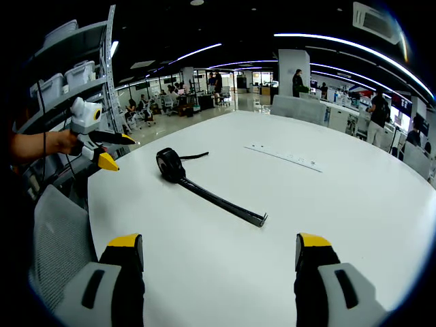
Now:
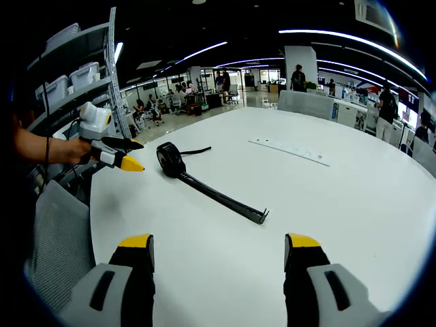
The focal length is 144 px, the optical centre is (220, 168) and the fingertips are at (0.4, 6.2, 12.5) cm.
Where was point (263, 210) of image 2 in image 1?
[263, 215]
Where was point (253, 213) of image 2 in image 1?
[254, 217]
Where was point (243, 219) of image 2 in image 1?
[244, 223]
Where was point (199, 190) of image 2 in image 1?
[201, 195]
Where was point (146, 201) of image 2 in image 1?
[146, 205]
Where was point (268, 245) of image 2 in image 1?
[267, 250]
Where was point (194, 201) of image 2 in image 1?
[195, 206]
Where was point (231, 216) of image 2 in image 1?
[231, 221]
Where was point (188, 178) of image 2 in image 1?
[188, 184]
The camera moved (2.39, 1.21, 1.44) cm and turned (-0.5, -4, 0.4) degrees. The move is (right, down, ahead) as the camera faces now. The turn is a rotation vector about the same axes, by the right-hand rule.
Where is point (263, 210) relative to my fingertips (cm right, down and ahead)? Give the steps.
Match in image 1: (263, 215)
Lens distortion: small
With the camera's turn undone = (263, 215) rotated by (0.5, 4, -0.4) degrees = (274, 214)
Disparity in x = 274 − 263 = 11 px
Pixels from centre = 274 − 220 = 54 px
Depth = (focal length × move right − pixels from centre × move ahead) / disparity = (144 × 2.39 − 54 × 1.44) / 11 = (344.16 − 77.76) / 11 = 266.4 / 11 = 24.2 cm
Right of the camera ≈ 7.7 cm
Down from the camera ≈ 7.6 cm
From the fingertips = (right, down, depth) − fingertips = (7.7, 7.6, 24.2) − (0.4, 6.2, 12.5) = (7.3, 1.4, 11.7) cm
Would the fingertips close on that exact spot? no
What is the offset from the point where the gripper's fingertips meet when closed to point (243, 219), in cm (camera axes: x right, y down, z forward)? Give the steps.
Match in image 1: (244, 223)
Lens distortion: small
With the camera's turn undone = (244, 223) rotated by (0.5, 4, -0.4) degrees = (255, 222)
Disparity in x = 255 − 243 = 12 px
Pixels from centre = 255 − 220 = 35 px
Depth = (focal length × move right − pixels from centre × move ahead) / disparity = (144 × 2.39 − 35 × 1.44) / 12 = (344.16 − 50.4) / 12 = 293.76 / 12 = 24.5 cm
Right of the camera ≈ 4.2 cm
Down from the camera ≈ 9.0 cm
From the fingertips = (right, down, depth) − fingertips = (4.2, 9.0, 24.5) − (0.4, 6.2, 12.5) = (3.8, 2.8, 12.0) cm
Would the fingertips close on that exact spot? no
